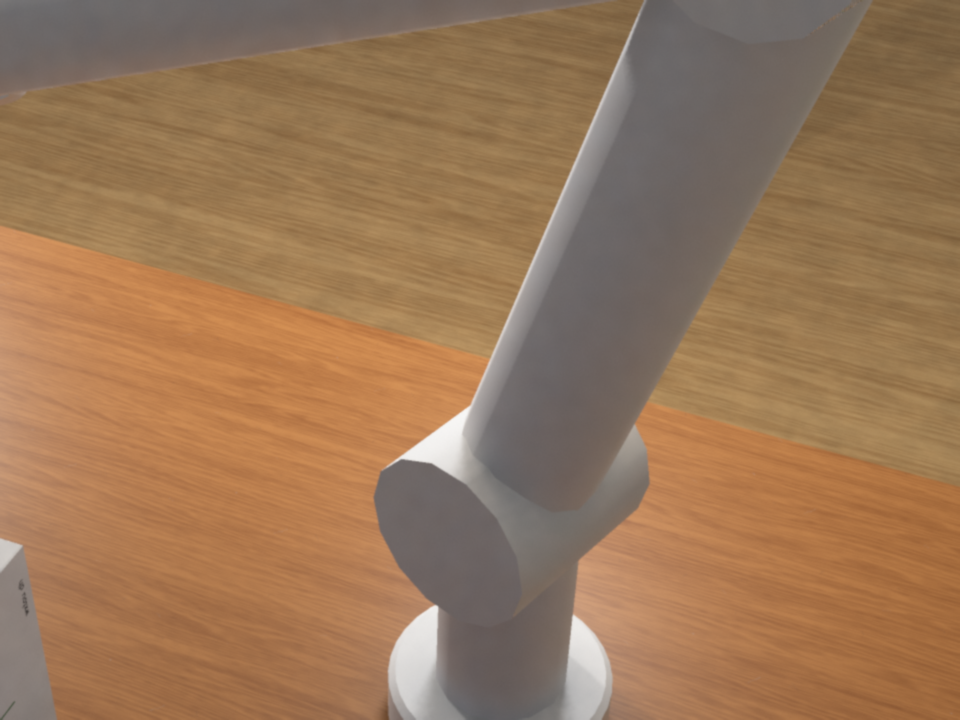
Q: Is it the case that pixel (x=528, y=622) is closer to the camera than pixel (x=959, y=602)?
Options: Yes | No
A: Yes
Q: Which is farther out, pixel (x=109, y=240) or pixel (x=37, y=417)?
Options: pixel (x=37, y=417) | pixel (x=109, y=240)
A: pixel (x=109, y=240)
Q: Please tell me the depth of pixel (x=176, y=472) as seen from the camera.
Options: 103 millimetres | 494 millimetres | 1085 millimetres | 225 millimetres
A: 1085 millimetres
